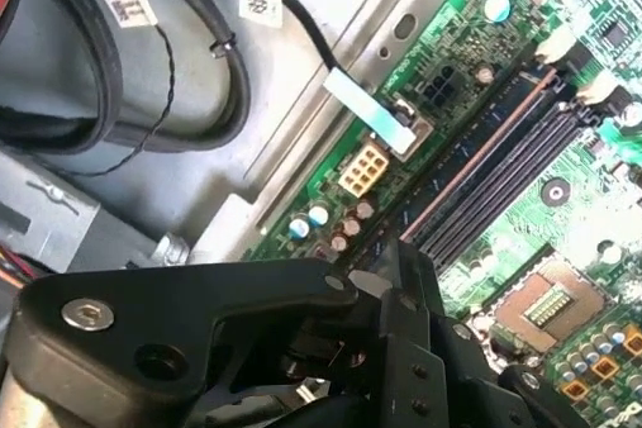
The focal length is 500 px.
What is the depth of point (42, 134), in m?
0.18
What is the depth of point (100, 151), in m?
0.21
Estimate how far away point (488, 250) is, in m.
0.21
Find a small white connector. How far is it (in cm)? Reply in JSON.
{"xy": [364, 172], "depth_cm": 18.7}
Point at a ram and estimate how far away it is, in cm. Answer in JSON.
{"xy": [470, 157], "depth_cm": 16.3}
